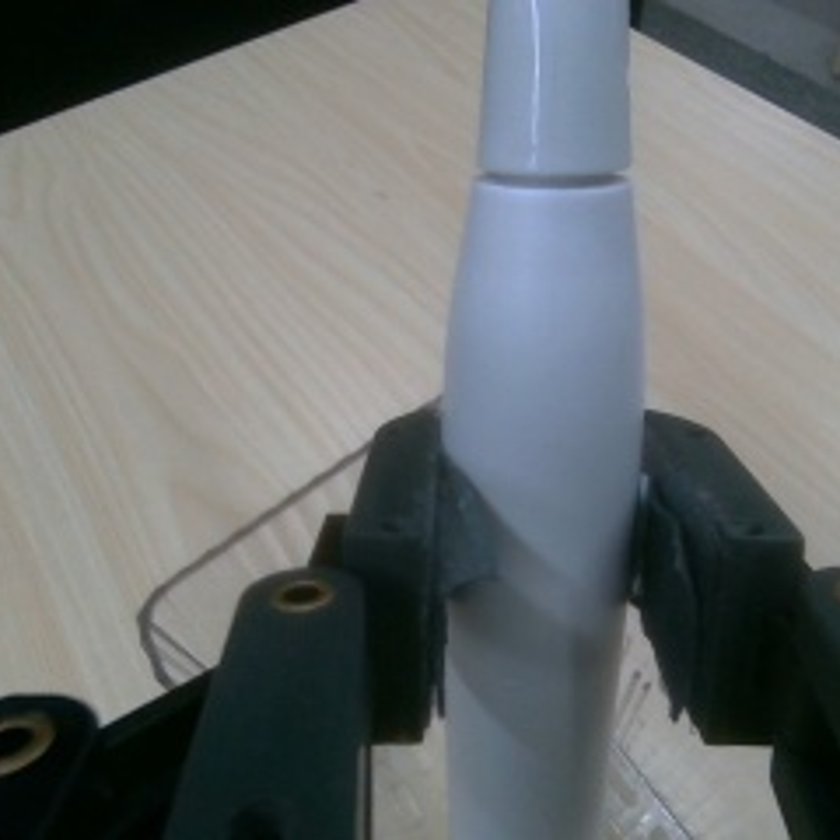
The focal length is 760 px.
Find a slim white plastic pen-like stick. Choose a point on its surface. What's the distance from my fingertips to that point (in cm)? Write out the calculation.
Where the fingertips would meet: at (527, 464), depth ≈ 11.2 cm
Slim white plastic pen-like stick: at (544, 383), depth ≈ 8.3 cm
Ahead = object depth - fingertip depth = 8.3 - 11.2 = -2.9 cm
Right of the fingertips ≈ 0.0 cm
Down from the fingertips ≈ -1.1 cm
Straight-line distance = √(ahead² + right² + down²) = √((-2.9)² + 0.0² + (-1.1)²) = 3.1 cm
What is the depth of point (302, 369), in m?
0.313
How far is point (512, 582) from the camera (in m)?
0.091
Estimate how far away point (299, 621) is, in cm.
6.6
